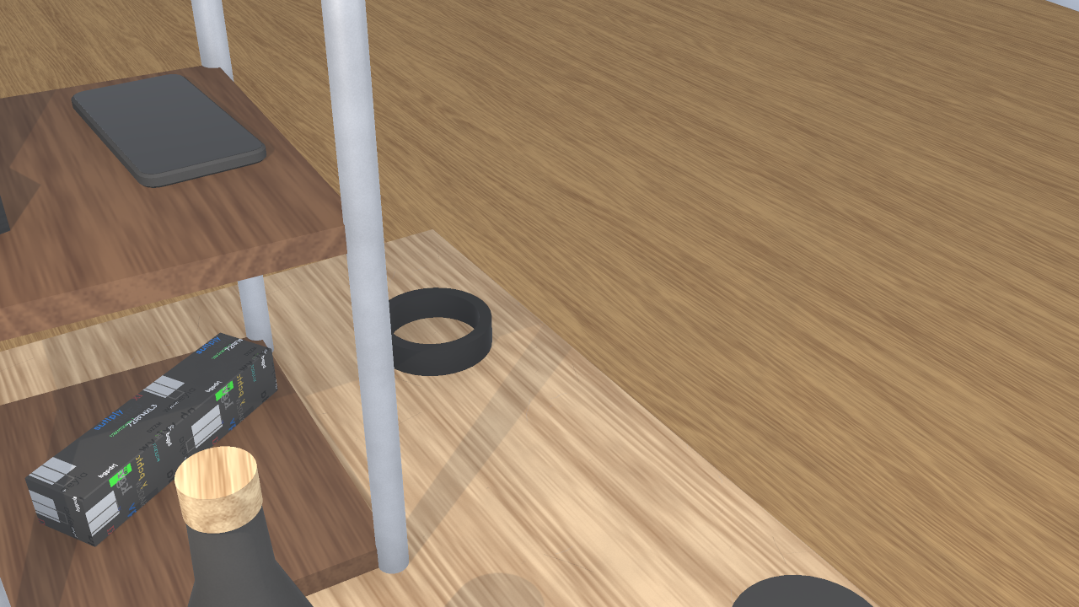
Input: Which object, the surface at (217, 37) or the phone at (167, 130), has more distance to the camera? Reply in plain English.
Output: My answer is the surface at (217, 37).
Input: between the box at (151, 438) and the surface at (283, 176) which is further from camera
Reply in plain English.
Output: The box at (151, 438) is the farther one.
Input: Please estimate how far the box at (151, 438) lies from the phone at (167, 130). Reply in plain English.
Output: About 0.204 m apart.
Input: What's the depth of the surface at (356, 295) in this frame? Reply in plain English.
Output: Looks like 0.561 m.
Input: how far away is the surface at (517, 13) from the camera in this shot
Reply in plain English.
Output: The depth is 3.853 m.
Input: How far into the scene is the surface at (391, 313), counting from the camera? Reply in plain English.
Output: 0.886 m, roughly.
